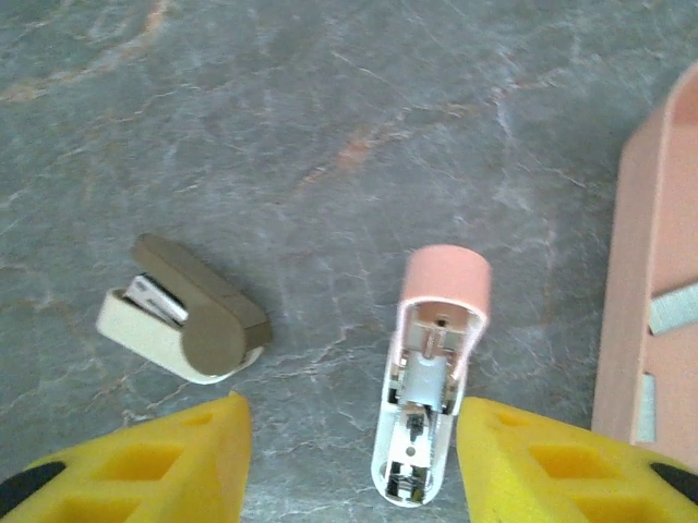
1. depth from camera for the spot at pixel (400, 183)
0.174 m, roughly.
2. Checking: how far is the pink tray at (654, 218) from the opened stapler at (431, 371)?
About 0.082 m, straight-line.
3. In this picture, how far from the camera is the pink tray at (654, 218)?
Around 0.119 m.
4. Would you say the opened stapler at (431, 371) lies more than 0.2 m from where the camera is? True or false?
false
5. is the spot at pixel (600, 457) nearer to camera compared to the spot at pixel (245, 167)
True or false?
true
